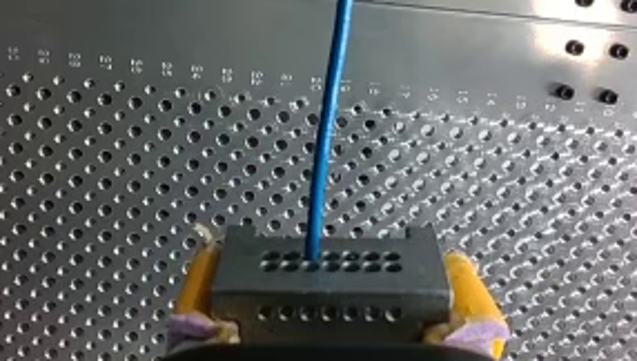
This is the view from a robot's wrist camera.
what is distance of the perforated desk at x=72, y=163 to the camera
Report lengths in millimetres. Roughly 466 mm.
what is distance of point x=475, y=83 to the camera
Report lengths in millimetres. Roughly 448 mm.
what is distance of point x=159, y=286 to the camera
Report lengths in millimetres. Roughly 500 mm.
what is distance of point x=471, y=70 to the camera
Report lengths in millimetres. Roughly 445 mm.
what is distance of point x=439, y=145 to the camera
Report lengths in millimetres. Roughly 466 mm.
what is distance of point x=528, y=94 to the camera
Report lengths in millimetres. Roughly 451 mm.
